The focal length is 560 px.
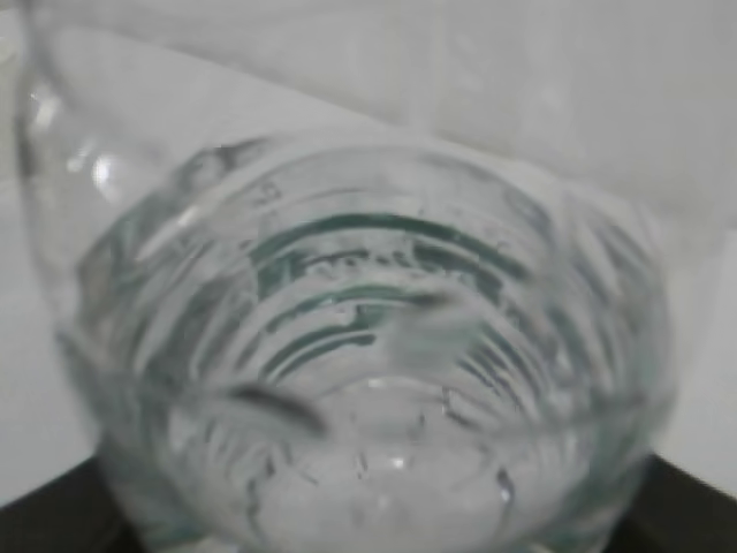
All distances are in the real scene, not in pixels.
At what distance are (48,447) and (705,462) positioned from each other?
0.997 ft

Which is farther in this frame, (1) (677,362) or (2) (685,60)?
(2) (685,60)

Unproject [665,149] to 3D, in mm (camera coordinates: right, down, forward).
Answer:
(220, -80, 427)

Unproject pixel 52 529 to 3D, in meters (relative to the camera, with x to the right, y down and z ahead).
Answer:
(-0.034, 0.029, 0.061)

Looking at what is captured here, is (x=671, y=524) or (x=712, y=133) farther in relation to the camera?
(x=712, y=133)

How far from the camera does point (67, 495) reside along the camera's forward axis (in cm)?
6.9

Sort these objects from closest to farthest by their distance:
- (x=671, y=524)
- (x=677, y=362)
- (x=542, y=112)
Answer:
1. (x=671, y=524)
2. (x=677, y=362)
3. (x=542, y=112)

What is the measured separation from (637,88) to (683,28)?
0.048 m

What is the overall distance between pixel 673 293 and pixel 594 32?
0.191 meters

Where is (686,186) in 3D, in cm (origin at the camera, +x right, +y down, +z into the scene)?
(24.0, -5.3, 43.3)

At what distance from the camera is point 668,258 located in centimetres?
38.6

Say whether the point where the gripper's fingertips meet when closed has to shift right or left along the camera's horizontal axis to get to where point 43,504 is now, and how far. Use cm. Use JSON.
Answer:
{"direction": "left", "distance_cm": 3.8}

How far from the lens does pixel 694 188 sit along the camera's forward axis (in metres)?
0.431

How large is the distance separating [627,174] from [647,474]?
0.419 m

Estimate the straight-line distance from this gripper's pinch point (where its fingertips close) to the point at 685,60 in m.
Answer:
0.378

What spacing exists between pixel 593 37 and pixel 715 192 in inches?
5.83

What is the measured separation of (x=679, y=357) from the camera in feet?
1.038

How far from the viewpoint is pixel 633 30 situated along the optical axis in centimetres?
39.3

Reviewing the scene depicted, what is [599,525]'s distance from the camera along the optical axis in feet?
0.235

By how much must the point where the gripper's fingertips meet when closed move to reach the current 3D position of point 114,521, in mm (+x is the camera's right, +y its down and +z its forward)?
(-27, 4, -58)

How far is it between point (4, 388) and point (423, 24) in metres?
0.387

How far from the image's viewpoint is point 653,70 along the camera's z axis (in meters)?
0.401

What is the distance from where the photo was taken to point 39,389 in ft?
0.932

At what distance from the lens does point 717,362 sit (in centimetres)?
31.6

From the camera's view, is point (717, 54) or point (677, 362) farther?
point (717, 54)

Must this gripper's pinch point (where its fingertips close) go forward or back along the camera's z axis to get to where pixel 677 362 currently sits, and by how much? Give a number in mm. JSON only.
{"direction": "forward", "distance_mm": 192}

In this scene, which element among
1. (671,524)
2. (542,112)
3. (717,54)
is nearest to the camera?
(671,524)
